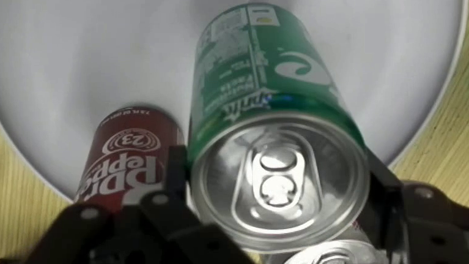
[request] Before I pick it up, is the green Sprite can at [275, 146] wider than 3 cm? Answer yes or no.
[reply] yes
